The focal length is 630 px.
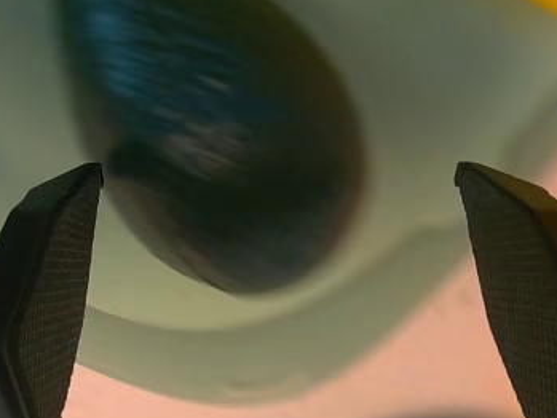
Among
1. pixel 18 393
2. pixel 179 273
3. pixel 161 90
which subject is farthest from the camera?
pixel 179 273

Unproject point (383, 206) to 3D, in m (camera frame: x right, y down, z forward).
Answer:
(0.033, -0.001, 0.206)

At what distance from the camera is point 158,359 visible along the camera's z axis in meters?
0.205

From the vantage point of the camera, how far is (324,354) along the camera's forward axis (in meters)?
0.222

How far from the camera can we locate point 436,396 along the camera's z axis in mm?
244

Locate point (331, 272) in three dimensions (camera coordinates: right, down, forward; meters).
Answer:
(0.017, 0.020, 0.211)

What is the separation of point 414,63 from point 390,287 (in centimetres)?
7.6

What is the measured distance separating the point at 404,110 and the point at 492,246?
84 mm

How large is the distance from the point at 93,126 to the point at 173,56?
0.035m

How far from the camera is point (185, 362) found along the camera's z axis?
208mm

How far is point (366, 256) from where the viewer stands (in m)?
0.212

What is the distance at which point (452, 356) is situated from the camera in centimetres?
23.9

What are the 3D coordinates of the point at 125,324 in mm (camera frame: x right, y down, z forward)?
(-48, 36, 198)

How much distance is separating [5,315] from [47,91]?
0.327ft

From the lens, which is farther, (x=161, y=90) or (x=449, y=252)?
(x=449, y=252)

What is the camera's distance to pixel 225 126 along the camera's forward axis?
0.153 m

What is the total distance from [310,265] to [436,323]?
0.060 metres

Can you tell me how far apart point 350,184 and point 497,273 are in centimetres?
8.1

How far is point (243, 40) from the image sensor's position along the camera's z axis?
0.153 metres

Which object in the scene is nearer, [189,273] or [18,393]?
[18,393]

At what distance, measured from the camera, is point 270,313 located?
209 millimetres

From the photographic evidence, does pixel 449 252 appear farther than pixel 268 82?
Yes

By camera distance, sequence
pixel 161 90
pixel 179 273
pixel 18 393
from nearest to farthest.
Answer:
pixel 18 393 < pixel 161 90 < pixel 179 273
